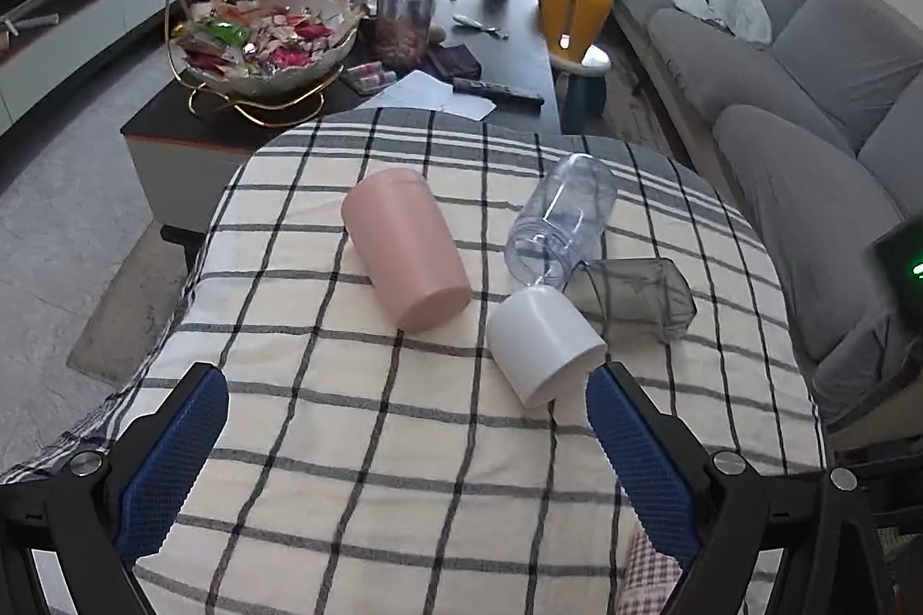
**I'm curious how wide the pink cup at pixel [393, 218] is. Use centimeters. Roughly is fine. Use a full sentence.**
In reality, the pink cup at pixel [393, 218] is 7 centimeters wide.

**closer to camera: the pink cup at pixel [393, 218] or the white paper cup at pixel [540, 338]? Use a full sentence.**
Measured from the camera, the closer of the pink cup at pixel [393, 218] and the white paper cup at pixel [540, 338] is the white paper cup.

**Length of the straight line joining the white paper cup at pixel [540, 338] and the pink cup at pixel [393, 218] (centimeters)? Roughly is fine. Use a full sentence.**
The distance separating the white paper cup at pixel [540, 338] and the pink cup at pixel [393, 218] is roughly 13 centimeters.

